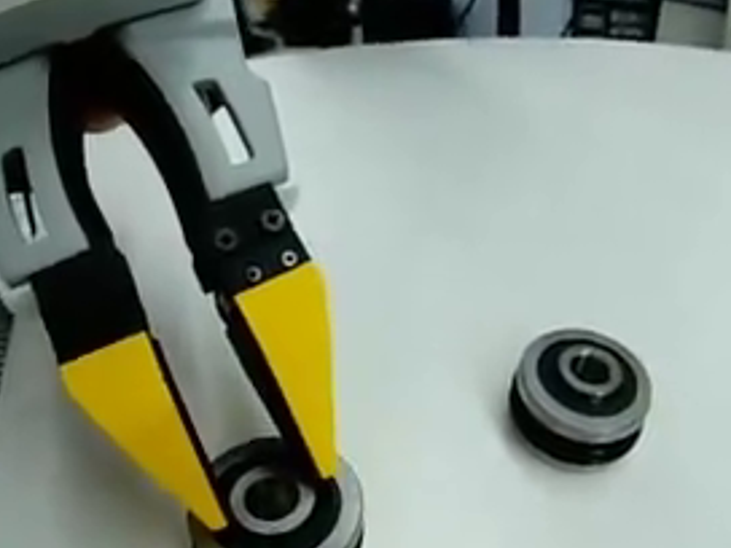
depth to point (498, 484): 0.145 m
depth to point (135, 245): 0.247 m
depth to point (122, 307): 0.111 m
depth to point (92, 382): 0.106 m
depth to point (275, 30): 3.374 m
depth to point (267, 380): 0.127 m
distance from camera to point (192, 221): 0.129 m
